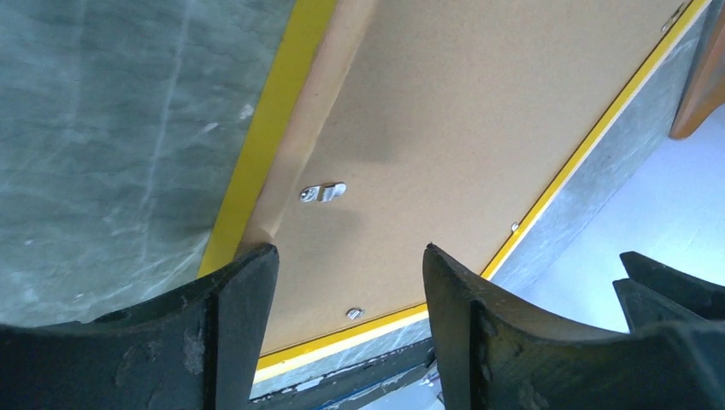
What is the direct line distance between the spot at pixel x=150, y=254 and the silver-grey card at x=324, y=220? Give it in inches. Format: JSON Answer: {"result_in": null}
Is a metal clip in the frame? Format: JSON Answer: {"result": true}
